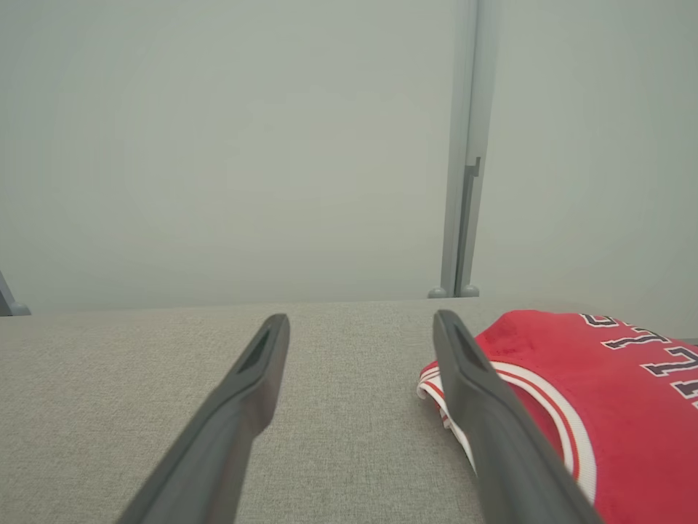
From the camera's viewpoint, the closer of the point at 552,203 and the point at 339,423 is the point at 339,423.
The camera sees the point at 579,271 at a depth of 712 mm.
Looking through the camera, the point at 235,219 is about 683 mm away.
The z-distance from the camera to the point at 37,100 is 584 mm.
